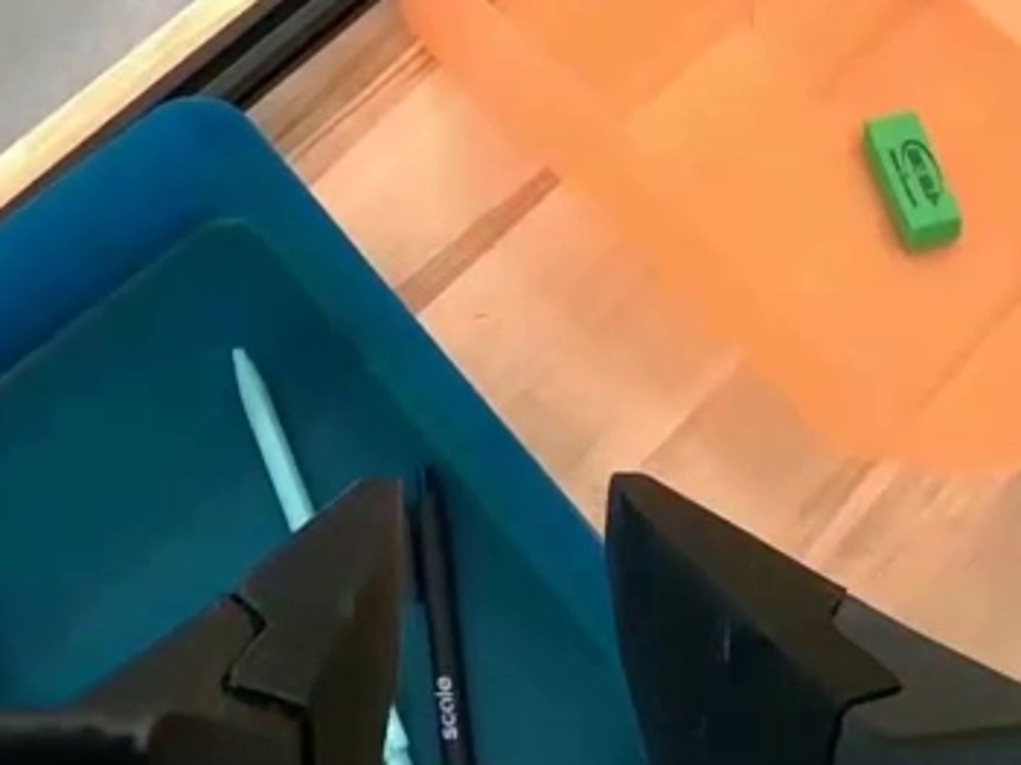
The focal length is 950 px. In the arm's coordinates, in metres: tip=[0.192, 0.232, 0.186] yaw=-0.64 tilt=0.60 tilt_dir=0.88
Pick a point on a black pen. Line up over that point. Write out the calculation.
Black pen: at (437, 591)
Spot straight below the gripper: (450, 569)
Offset right in the image ≈ -0.004 m
Offset up in the image ≈ -0.007 m
Image right, in the arm's axes = (cos(yaw), sin(yaw)) = (cos(-0.64), sin(-0.64)) = (0.802, -0.597)
Image up, in the arm's axes = (-sin(yaw), cos(yaw)) = (0.597, 0.802)
Move = offset right · image right + offset up · image up = -0.004 · (0.802, -0.597) + (-0.007) · (0.597, 0.802) = (-0.007, -0.003) m
Goal = tip + move = (0.192, 0.232) + (-0.007, -0.003) = (0.185, 0.229) m
Distance to move = √((-0.007)² + (-0.003)²) = 0.008 m
Lined up already (within 0.02 m)? 0.008 < 0.02, so yes
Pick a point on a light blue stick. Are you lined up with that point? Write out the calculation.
Light blue stick: at (263, 420)
Spot straight below the gripper: (450, 569)
Offset right in the image ≈ -0.060 m
Offset up in the image ≈ 0.047 m
Image right, in the arm's axes = (cos(yaw), sin(yaw)) = (cos(-0.64), sin(-0.64)) = (0.802, -0.597)
Image up, in the arm's axes = (-sin(yaw), cos(yaw)) = (0.597, 0.802)
Move = offset right · image right + offset up · image up = -0.060 · (0.802, -0.597) + 0.047 · (0.597, 0.802) = (-0.020, 0.074) m
Goal = tip + move = (0.192, 0.232) + (-0.020, 0.074) = (0.172, 0.306) m
Distance to move = √((-0.020)² + 0.074²) = 0.077 m
Lined up (within 0.02 m)? 0.077 ≥ 0.02, so no
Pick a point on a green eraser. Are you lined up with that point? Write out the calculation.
Green eraser: at (903, 158)
Spot straight below the gripper: (450, 569)
Offset right in the image ≈ 0.163 m
Offset up in the image ≈ 0.141 m
Image right, in the arm's axes = (cos(yaw), sin(yaw)) = (cos(-0.64), sin(-0.64)) = (0.802, -0.597)
Image up, in the arm's axes = (-sin(yaw), cos(yaw)) = (0.597, 0.802)
Move = offset right · image right + offset up · image up = 0.163 · (0.802, -0.597) + 0.141 · (0.597, 0.802) = (0.215, 0.016) m
Goal = tip + move = (0.192, 0.232) + (0.215, 0.016) = (0.407, 0.248) m
Distance to move = √(0.215² + 0.016²) = 0.216 m
Lined up (within 0.02 m)? 0.216 ≥ 0.02, so no
